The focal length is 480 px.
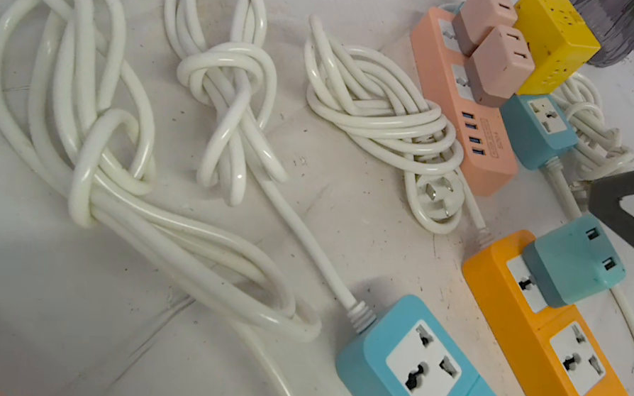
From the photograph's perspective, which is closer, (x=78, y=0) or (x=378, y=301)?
(x=78, y=0)

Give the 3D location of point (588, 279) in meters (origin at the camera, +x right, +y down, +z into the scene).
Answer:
(0.163, 0.045, 0.269)

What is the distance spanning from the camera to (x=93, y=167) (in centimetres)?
21.7

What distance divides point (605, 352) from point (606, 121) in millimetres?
275

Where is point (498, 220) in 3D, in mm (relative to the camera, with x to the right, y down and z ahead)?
(142, 16, 357)

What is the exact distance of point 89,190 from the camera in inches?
8.46

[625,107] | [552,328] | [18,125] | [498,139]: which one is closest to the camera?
[18,125]

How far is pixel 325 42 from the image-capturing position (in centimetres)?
33.5

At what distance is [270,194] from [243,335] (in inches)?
3.33

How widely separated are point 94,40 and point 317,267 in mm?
156

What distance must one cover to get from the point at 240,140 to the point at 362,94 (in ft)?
0.437

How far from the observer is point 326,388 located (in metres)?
0.253

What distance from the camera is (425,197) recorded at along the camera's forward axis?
1.076 ft

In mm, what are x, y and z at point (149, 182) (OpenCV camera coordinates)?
(-81, -8, 249)

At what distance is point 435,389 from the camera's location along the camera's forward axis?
9.60 inches

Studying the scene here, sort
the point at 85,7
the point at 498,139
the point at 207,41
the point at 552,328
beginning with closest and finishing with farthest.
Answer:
the point at 85,7
the point at 552,328
the point at 207,41
the point at 498,139

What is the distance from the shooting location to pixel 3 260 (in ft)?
0.746

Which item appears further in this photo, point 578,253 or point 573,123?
point 573,123

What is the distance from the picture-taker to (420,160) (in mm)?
329

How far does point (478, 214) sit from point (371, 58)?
134 millimetres

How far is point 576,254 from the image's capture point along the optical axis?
27.4cm

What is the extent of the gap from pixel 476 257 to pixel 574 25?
0.209 metres
